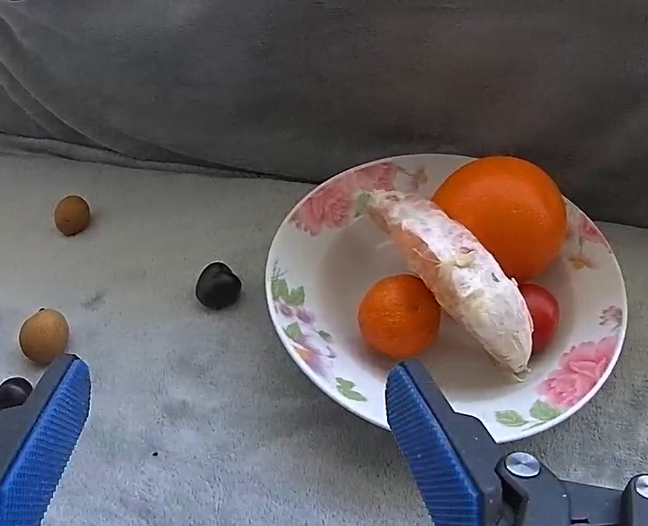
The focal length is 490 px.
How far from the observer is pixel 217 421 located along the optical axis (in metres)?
0.206

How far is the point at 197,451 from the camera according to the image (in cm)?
19.6

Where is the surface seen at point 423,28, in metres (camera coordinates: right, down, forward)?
(0.057, -0.122, 0.234)

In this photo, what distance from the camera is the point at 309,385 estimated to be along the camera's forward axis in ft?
0.718

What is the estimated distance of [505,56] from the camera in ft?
0.762

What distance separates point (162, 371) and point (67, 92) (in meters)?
0.237

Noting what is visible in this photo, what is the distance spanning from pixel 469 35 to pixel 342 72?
0.250ft

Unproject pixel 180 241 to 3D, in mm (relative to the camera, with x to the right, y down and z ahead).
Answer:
(-88, -13, 291)

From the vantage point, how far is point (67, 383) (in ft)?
0.297

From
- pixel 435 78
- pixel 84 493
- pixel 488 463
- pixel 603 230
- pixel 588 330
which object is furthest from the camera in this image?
pixel 603 230

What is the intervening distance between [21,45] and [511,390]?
0.396 metres

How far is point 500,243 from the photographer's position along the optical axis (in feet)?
0.688

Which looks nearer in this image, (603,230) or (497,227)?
(497,227)

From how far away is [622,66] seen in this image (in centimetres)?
21.2

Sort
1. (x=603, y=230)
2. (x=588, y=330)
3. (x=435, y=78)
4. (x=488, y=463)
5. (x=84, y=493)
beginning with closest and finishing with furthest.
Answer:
(x=488, y=463) < (x=84, y=493) < (x=588, y=330) < (x=435, y=78) < (x=603, y=230)

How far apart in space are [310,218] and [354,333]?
6.8 cm

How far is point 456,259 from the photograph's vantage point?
193 mm

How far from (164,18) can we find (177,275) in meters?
0.151

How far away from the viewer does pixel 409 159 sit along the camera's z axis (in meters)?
0.285

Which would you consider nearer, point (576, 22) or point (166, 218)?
point (576, 22)

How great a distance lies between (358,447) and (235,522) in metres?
0.059

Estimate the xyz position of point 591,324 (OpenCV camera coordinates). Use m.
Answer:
(0.127, 0.029, 0.204)

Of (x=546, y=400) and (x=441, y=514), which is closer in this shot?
(x=441, y=514)
